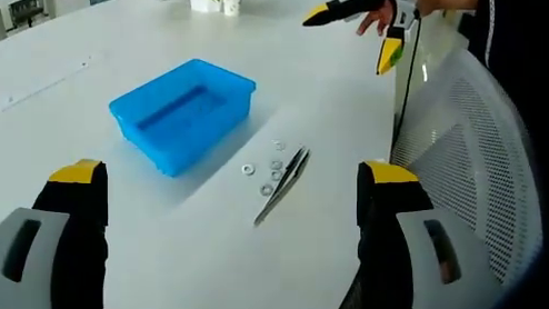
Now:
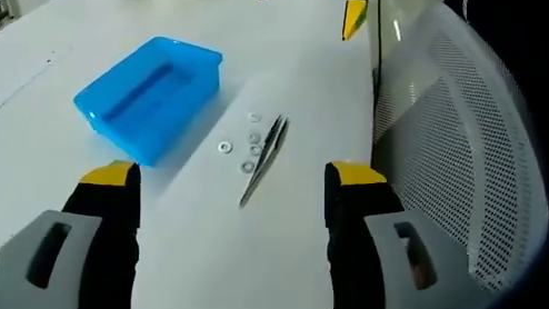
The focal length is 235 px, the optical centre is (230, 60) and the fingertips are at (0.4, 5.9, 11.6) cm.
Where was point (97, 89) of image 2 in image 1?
[133, 99]
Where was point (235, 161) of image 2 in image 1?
[255, 183]
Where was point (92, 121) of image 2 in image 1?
[124, 128]
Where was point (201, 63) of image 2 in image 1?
[235, 89]
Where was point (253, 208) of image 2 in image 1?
[268, 227]
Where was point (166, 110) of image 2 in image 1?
[196, 128]
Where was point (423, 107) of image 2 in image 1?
[438, 150]
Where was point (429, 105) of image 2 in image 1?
[444, 148]
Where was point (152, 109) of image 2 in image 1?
[183, 125]
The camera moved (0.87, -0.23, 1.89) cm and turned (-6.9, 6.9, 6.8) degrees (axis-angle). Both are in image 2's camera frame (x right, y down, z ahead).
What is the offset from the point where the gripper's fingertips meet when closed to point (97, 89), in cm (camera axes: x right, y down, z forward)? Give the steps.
In image 1: (133, 99)
Lens distortion: too large to triangulate
Depth by eye ≈ 26.3 cm
Right of the camera ≈ -16.9 cm
Down from the camera ≈ 3.7 cm
From the fingertips = (right, down, depth) − fingertips = (-16.9, 3.7, 26.3) − (0.4, 5.9, 11.6) = (-17.3, -2.2, 14.7) cm
Between the fingers? no
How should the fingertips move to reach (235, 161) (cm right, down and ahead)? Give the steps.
In image 1: (255, 183)
Lens distortion: too large to triangulate
Depth by eye ≈ 23.1 cm
Right of the camera ≈ 0.5 cm
Down from the camera ≈ 10.7 cm
From the fingertips = (right, down, depth) − fingertips = (0.5, 10.7, 23.1) − (0.4, 5.9, 11.6) = (0.1, 4.8, 11.5) cm
Between the fingers? no
